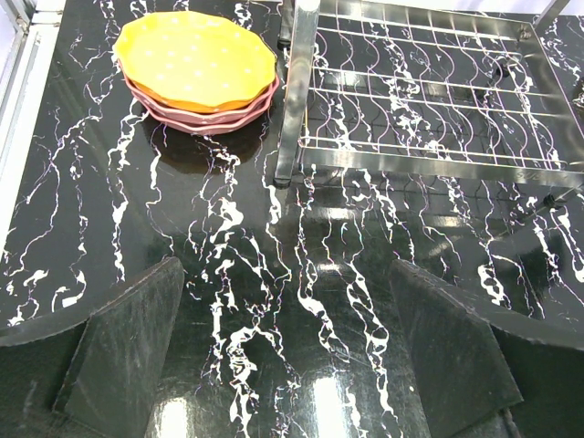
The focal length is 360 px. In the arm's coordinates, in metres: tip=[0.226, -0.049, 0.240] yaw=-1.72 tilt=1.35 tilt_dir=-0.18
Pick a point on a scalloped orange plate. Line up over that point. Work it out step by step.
Scalloped orange plate: at (196, 59)
Spot straight below the gripper: (262, 349)
Error right in the image: about -0.106 m
Error up in the image: about 0.347 m
Image right, in the arm's axes = (cos(yaw), sin(yaw)) = (cos(-1.72), sin(-1.72)) = (-0.149, -0.989)
Image up, in the arm's axes = (-sin(yaw), cos(yaw)) = (0.989, -0.149)
Move = error right * image right + error up * image up = -0.106 * (-0.149, -0.989) + 0.347 * (0.989, -0.149) = (0.359, 0.053) m
Target = tip + move = (0.226, -0.049) + (0.359, 0.053) = (0.585, 0.004) m
Distance to move = sqrt(0.359^2 + 0.053^2) = 0.363 m
Lined up before the move (within 0.02 m)? 0.363 >= 0.02, so no
